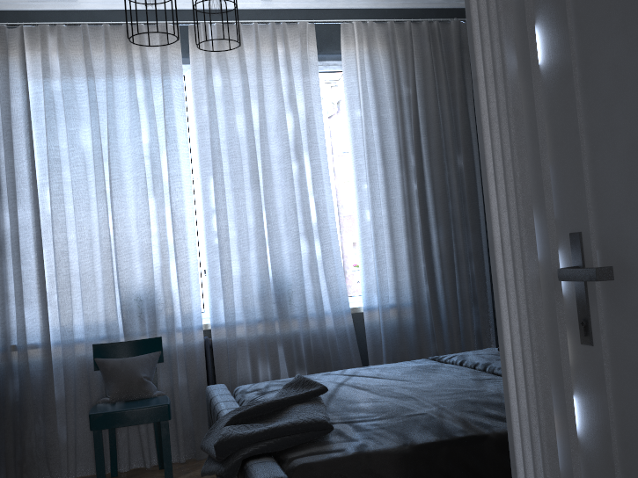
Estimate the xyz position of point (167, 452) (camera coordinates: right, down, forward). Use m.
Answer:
(-0.82, 1.16, 4.34)

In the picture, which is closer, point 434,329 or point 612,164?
point 612,164

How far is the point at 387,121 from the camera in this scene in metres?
5.29

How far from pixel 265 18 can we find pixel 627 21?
444cm

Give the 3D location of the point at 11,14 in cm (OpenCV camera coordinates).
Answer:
(-196, -143, 507)

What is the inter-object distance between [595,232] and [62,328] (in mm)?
4012

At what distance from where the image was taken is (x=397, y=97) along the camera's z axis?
533 centimetres

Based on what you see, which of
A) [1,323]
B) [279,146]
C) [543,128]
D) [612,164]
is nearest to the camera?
[612,164]

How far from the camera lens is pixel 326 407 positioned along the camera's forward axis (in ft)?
9.75

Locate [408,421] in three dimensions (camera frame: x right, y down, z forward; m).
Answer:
(0.31, 0.62, 2.67)

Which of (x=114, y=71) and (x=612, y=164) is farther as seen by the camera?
(x=114, y=71)

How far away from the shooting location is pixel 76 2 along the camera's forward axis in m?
5.13

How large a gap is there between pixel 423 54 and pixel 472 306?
179cm

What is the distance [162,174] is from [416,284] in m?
1.83

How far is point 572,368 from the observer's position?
1480mm

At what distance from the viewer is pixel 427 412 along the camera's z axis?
108 inches

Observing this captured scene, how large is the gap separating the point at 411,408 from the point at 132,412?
201 cm

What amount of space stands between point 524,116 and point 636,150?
339 millimetres

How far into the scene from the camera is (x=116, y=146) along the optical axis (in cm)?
492

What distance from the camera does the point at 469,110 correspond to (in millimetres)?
5463

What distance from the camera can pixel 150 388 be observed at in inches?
181

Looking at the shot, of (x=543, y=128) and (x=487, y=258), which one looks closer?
(x=543, y=128)

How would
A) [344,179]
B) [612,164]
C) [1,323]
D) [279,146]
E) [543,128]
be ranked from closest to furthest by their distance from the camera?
[612,164]
[543,128]
[1,323]
[279,146]
[344,179]
